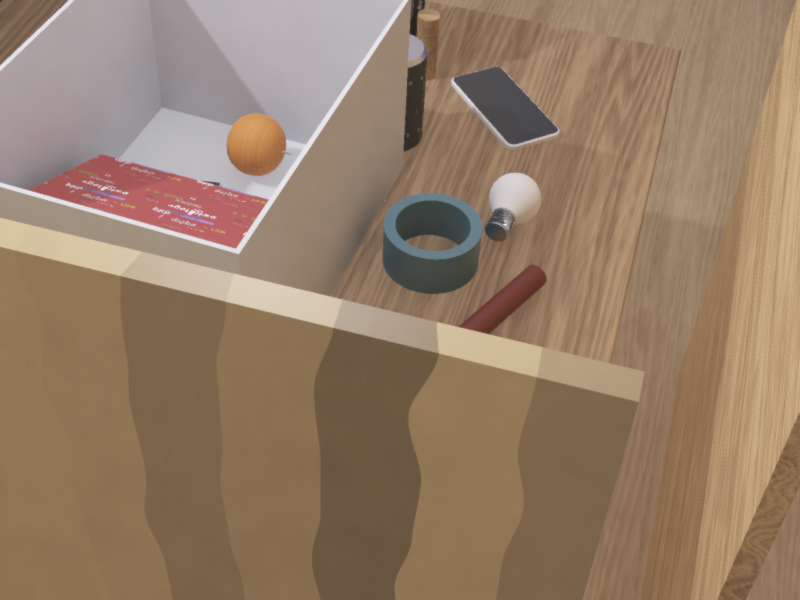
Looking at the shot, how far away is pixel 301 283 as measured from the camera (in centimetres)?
108.5

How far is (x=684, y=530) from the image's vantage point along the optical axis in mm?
1290

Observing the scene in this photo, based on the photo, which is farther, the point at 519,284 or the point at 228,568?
the point at 519,284

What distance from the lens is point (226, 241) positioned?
3.562 ft

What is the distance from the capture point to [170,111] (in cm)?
138.6

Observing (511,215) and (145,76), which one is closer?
(511,215)

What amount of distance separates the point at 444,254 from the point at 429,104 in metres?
0.314

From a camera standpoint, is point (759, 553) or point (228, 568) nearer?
point (228, 568)

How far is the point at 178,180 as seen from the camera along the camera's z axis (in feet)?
3.947

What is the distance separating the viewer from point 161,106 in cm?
138.8

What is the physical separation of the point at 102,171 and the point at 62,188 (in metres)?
0.065

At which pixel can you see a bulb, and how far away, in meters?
[511,204], 1.234 meters

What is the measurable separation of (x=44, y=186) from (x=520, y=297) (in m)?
0.469

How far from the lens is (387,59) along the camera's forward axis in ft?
3.796

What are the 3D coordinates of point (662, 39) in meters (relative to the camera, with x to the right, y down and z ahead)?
(0.578, -0.573, 2.629)

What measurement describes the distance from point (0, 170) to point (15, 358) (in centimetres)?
46.7

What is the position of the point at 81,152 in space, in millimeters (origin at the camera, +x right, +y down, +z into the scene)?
(-330, -153, 1239)

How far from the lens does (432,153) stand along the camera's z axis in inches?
53.37
